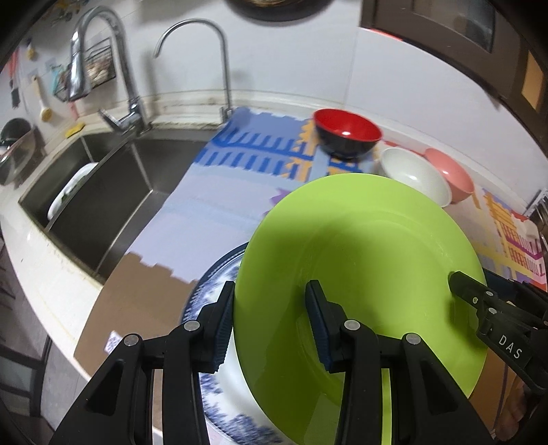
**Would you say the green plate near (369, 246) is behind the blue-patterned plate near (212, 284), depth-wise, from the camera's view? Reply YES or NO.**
NO.

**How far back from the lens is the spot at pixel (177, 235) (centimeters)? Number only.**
22.8

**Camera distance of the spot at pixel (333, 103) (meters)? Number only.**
0.358

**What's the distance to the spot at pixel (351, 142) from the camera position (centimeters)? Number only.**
26.0

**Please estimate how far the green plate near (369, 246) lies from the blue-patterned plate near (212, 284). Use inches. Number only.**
5.4

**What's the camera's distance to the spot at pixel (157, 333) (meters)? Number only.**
0.160

